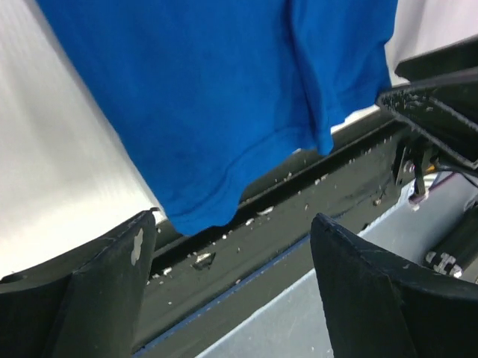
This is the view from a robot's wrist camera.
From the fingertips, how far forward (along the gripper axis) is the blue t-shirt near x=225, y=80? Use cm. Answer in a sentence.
Along where the gripper points, the separation between its tips and the blue t-shirt near x=225, y=80 is 7.6 cm.

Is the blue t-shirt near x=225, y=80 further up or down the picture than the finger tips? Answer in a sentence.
In the picture, the blue t-shirt near x=225, y=80 appears further up.

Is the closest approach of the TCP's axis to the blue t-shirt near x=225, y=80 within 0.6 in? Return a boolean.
False

